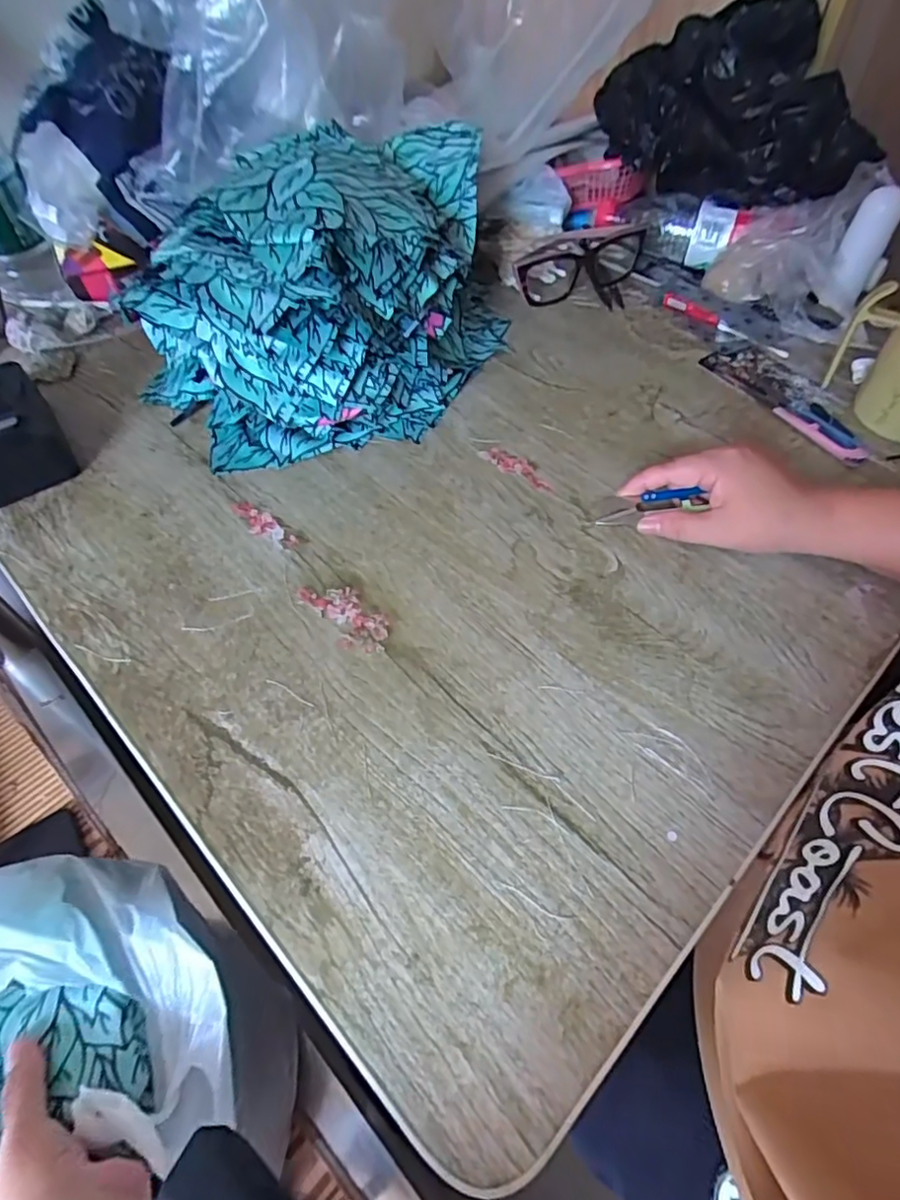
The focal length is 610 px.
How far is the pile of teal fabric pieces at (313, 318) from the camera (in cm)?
50.1
